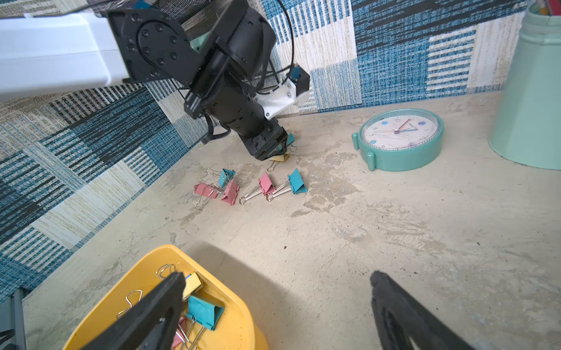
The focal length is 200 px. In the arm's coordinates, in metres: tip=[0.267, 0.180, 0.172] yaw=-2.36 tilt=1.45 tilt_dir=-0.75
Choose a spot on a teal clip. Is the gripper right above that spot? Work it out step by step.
Teal clip: at (205, 311)
Spot straight below the gripper: below the picture
Gap right in the picture: about -0.155 m
Gap up in the picture: about 0.068 m
Picture right, in the arm's axes = (cos(yaw), sin(yaw)) = (cos(-2.36), sin(-2.36)) = (-0.710, -0.704)
Picture up, in the arm's axes = (-sin(yaw), cos(yaw)) = (0.704, -0.710)
Move = gap right * picture right + gap up * picture up = -0.155 * (-0.710, -0.704) + 0.068 * (0.704, -0.710) = (0.158, 0.061) m
New position = tip + move = (0.267, 0.180) + (0.158, 0.061) = (0.425, 0.241) m
Length of the move = sqrt(0.158^2 + 0.061^2) = 0.169 m
Lined up (within 0.02 m)? 0.169 >= 0.02, so no
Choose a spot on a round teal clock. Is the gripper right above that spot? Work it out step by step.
Round teal clock: at (398, 141)
Spot straight below the gripper: below the picture
Gap right in the picture: about 0.169 m
Gap up in the picture: about 0.247 m
Picture right, in the arm's axes = (cos(yaw), sin(yaw)) = (cos(-2.36), sin(-2.36)) = (-0.710, -0.704)
Picture up, in the arm's axes = (-sin(yaw), cos(yaw)) = (0.704, -0.710)
Move = gap right * picture right + gap up * picture up = 0.169 * (-0.710, -0.704) + 0.247 * (0.704, -0.710) = (0.054, -0.294) m
New position = tip + move = (0.267, 0.180) + (0.054, -0.294) = (0.321, -0.114) m
Length of the move = sqrt(0.054^2 + (-0.294)^2) = 0.299 m
Lined up (within 0.02 m)? 0.299 >= 0.02, so no
